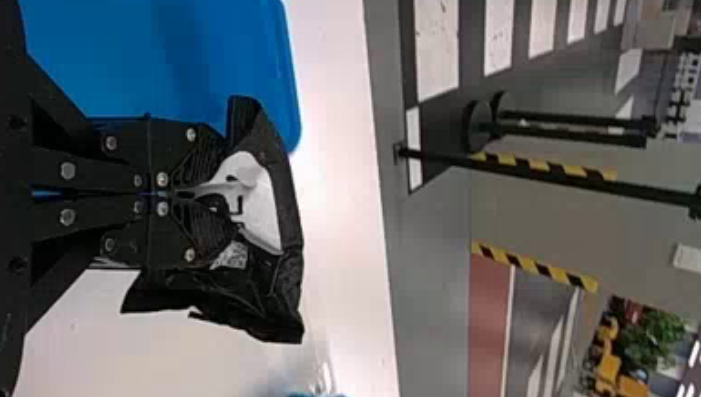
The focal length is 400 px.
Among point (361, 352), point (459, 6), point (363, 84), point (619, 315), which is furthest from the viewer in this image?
point (619, 315)

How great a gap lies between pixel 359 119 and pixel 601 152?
7.496 ft

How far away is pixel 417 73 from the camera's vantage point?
184.8 centimetres

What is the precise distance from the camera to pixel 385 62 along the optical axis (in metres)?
1.659

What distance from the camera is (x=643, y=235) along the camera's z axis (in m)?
1.949

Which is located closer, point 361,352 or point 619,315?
point 361,352

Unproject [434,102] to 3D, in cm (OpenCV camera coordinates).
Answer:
(43.3, -49.5, 201.4)

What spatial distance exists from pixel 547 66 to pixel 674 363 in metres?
8.843

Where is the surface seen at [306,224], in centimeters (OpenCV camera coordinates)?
(-5.0, 3.0, 45.7)

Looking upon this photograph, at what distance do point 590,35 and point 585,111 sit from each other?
861 mm

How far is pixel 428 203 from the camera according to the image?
2186 mm

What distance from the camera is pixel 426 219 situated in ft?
7.269

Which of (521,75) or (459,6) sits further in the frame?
(521,75)

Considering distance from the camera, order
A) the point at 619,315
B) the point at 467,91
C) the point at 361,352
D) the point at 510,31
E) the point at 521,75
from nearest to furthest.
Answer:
1. the point at 361,352
2. the point at 467,91
3. the point at 510,31
4. the point at 521,75
5. the point at 619,315

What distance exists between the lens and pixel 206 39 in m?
0.316

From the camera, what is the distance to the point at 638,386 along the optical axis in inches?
316.68

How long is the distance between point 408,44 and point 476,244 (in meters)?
1.497

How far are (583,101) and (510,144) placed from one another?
8.114 ft

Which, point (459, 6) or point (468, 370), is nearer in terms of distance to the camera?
point (459, 6)

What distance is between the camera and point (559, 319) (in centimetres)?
552.3

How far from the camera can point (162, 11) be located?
298mm

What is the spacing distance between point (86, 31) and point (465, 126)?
223.8 cm

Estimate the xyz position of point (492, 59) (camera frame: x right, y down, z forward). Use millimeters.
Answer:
(883, -868, 2402)
